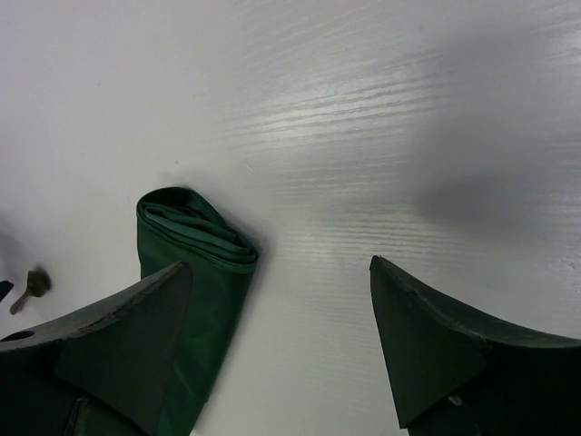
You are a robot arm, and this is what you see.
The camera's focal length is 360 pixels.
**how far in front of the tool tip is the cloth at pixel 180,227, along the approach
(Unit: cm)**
5.5 cm

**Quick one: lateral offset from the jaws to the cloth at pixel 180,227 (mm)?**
left 62 mm

